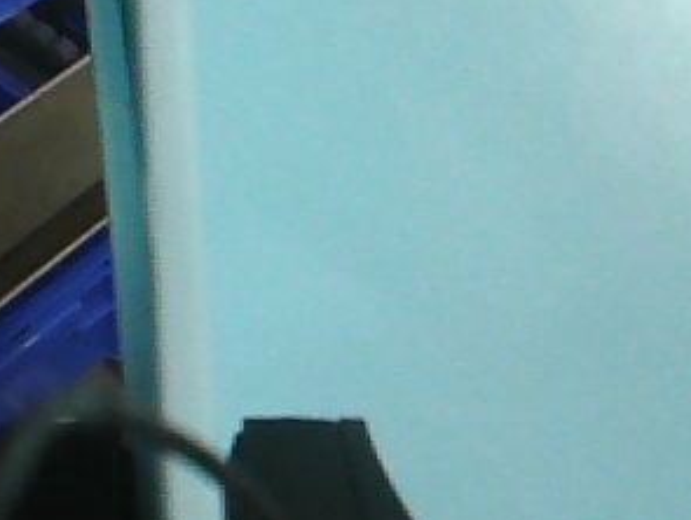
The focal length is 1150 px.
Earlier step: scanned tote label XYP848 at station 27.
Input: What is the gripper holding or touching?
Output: The gripper doesn't appear to be holding anything, and it's unclear whether it is touching the pale blue surface.
Input: Which one is deeper in the image, the point @ [539, 169] or pixel [390, 500]?
Output: the point @ [539, 169]
Input: pixel [687, 366] vs pixel [174, 434], which is further away
Output: pixel [687, 366]
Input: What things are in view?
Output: Pale blue surface, dark gripper parts, a cable, blue and brown objects
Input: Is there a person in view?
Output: No, there is no person in view.
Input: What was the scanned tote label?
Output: The scanned tote label was XYP848.
